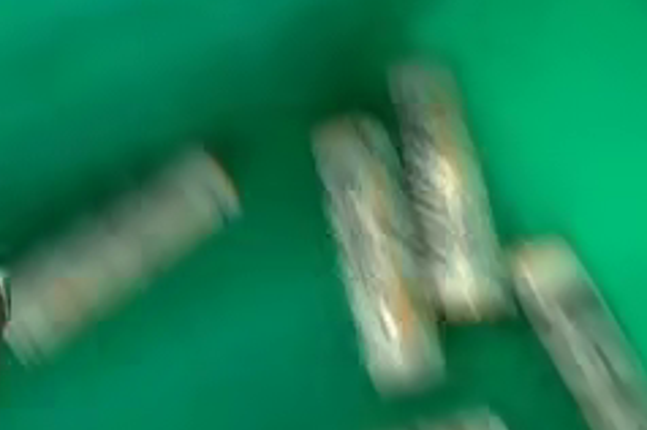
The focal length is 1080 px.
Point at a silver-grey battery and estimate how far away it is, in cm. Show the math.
Pixel: (93, 268)
Endpoints: (88, 217), (139, 289)
Size in pixels = sqrt((139 - 88)^2 + (289 - 217)^2) = 88 px
True size: about 1.6 cm
Depth = focal length * true size / size in pixels = 1080 * 1.6 / 88 = 19.6 cm
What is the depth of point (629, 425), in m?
0.194
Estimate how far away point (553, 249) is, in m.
0.202
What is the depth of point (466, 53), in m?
0.200
